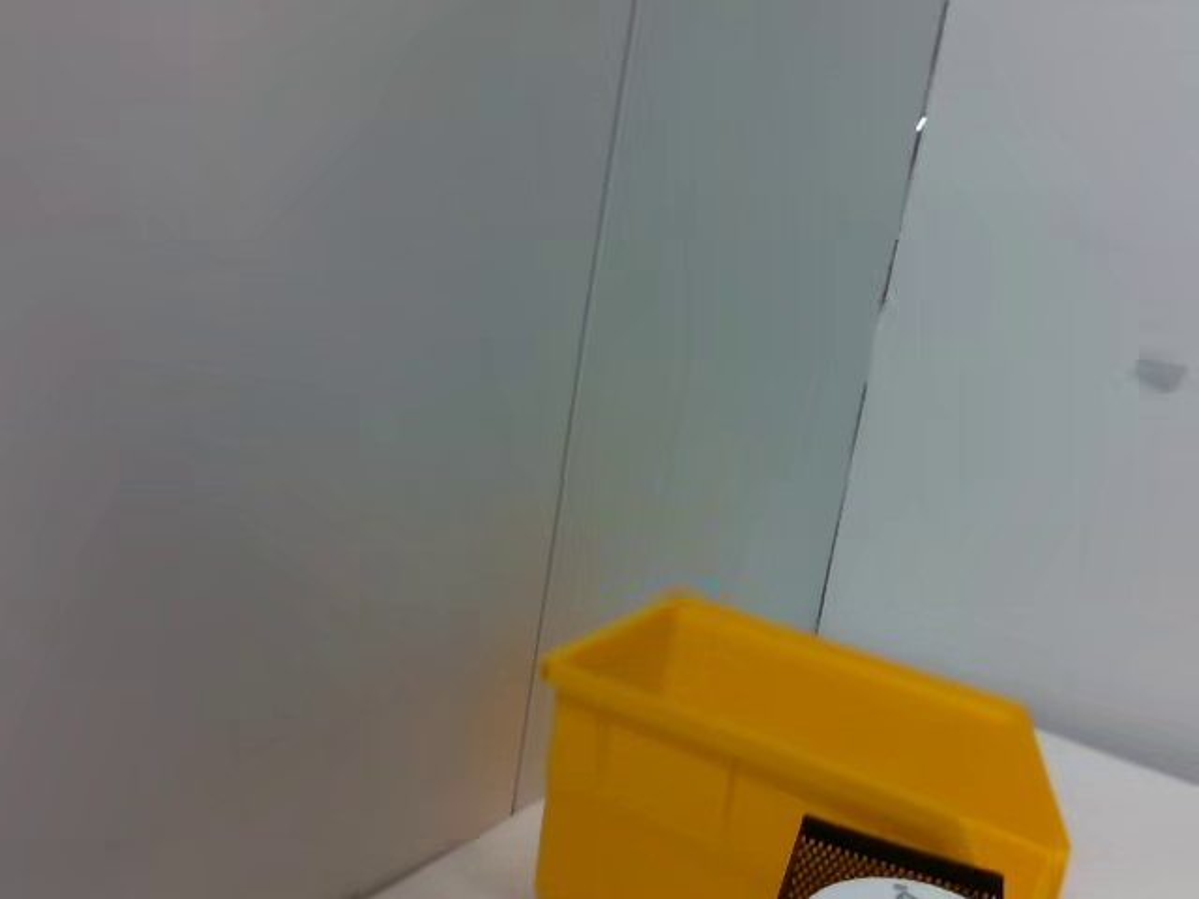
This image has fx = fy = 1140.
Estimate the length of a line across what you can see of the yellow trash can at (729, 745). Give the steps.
Real size: about 22.4 cm
Edges: (551, 745), (1036, 745)
Size in pixels = 1036 - 551 = 485 px
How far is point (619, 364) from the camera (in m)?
0.59
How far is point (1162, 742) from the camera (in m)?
0.82
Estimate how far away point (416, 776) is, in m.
0.53
